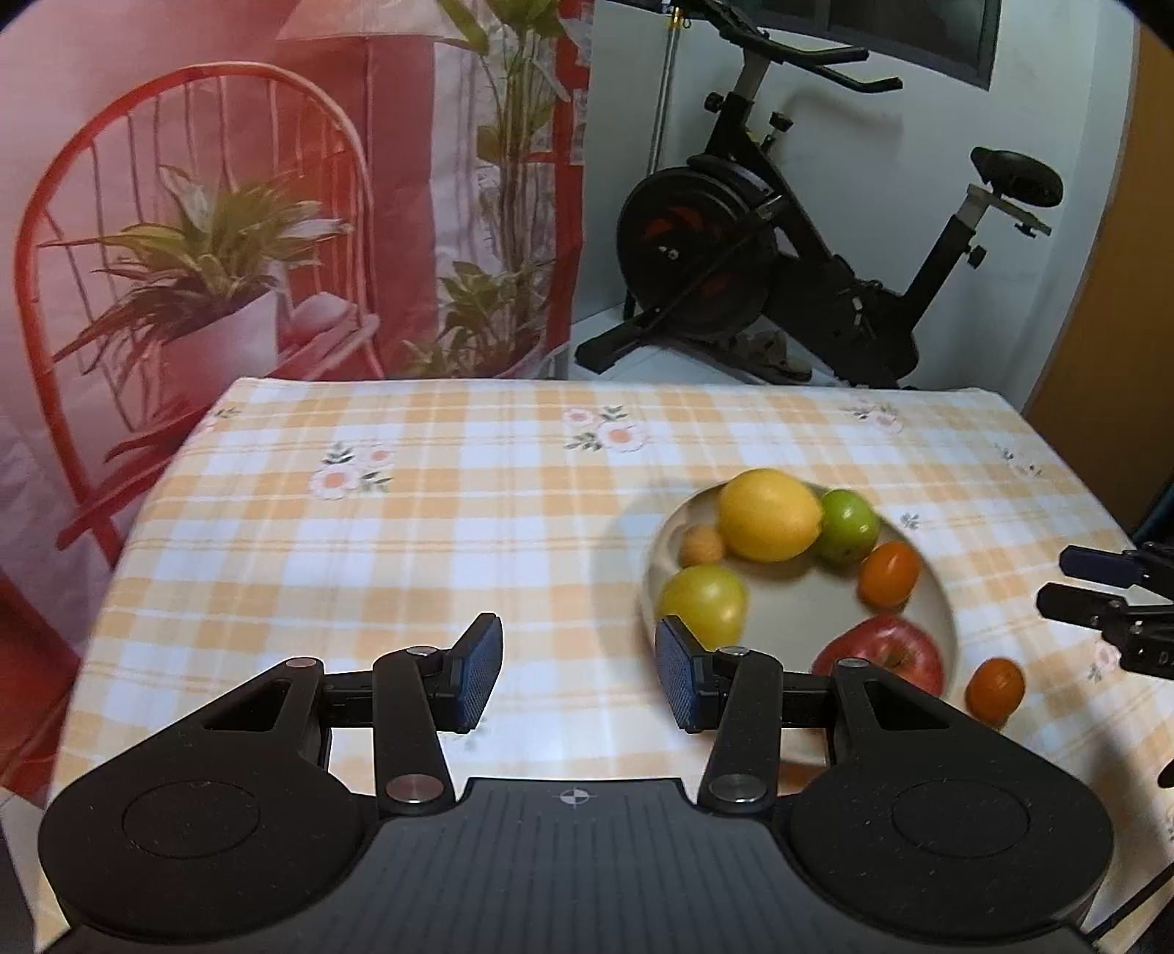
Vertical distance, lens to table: 24.9 centimeters
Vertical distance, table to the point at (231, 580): 0.0 centimeters
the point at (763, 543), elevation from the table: 3.2 centimeters
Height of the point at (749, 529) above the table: 3.7 centimeters
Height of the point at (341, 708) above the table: 15.6 centimeters
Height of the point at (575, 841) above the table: 18.7 centimeters
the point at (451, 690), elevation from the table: 15.4 centimeters
